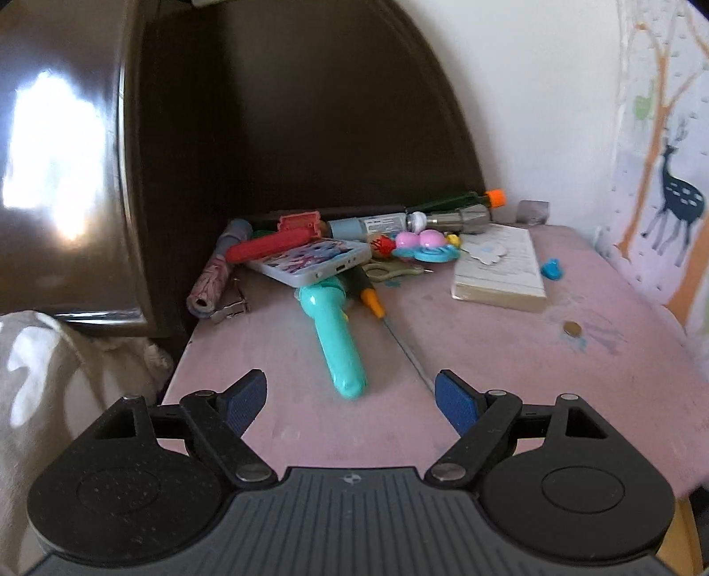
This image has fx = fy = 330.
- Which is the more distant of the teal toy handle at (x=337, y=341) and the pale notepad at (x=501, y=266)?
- the pale notepad
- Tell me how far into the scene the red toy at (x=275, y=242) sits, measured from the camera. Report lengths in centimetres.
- roughly 30.8 centimeters
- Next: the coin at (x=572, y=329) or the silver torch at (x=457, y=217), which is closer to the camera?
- the coin
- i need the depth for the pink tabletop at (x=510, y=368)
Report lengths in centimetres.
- roughly 21.9 centimeters
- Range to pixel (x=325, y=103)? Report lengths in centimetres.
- roughly 30.8 centimeters
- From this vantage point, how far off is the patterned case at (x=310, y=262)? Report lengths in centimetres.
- roughly 26.1 centimeters
